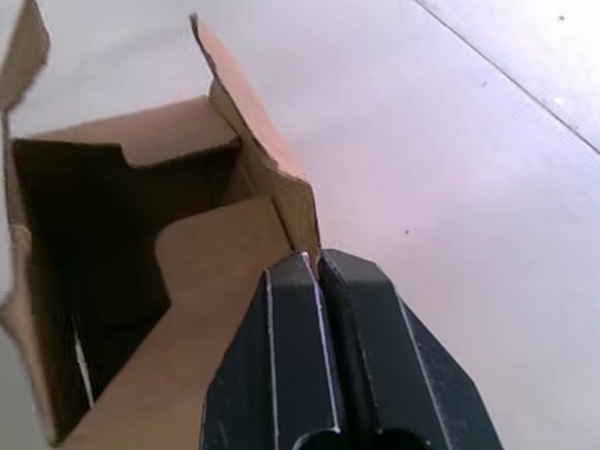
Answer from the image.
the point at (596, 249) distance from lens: 21cm
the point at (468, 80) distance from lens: 27cm
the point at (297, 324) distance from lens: 7cm
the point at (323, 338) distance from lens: 7cm
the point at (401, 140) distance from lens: 25cm
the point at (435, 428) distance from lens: 6cm
